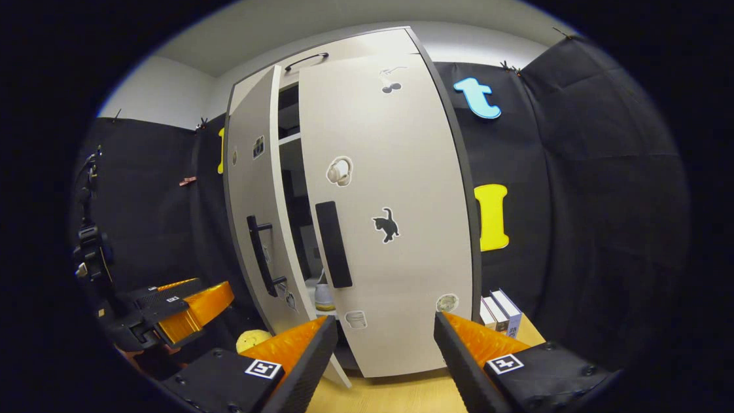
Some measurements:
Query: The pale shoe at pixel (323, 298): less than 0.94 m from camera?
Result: Yes.
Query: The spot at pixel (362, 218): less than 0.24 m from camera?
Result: No.
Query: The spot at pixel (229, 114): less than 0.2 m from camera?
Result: No.
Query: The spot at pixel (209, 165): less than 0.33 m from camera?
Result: No.
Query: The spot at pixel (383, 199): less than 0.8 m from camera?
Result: Yes.
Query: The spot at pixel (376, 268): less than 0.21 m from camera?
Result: No.
